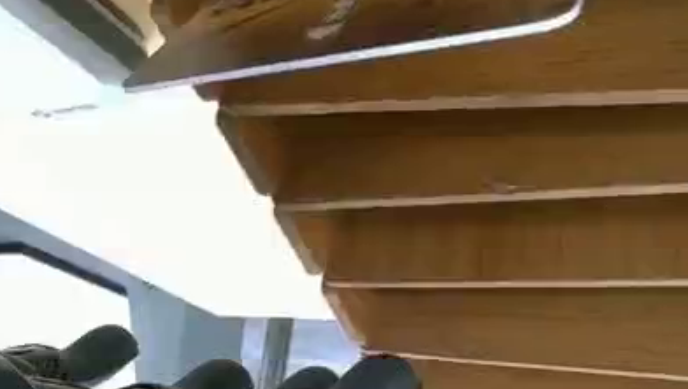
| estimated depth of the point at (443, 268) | 16.2 cm |
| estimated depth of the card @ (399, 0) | 8.8 cm |
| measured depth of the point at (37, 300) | 361.5 cm |
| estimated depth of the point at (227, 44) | 9.5 cm |
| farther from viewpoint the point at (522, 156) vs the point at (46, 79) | the point at (46, 79) |
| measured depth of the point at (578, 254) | 15.2 cm |
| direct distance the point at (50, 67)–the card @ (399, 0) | 20.9 cm |
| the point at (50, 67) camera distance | 26.3 cm |
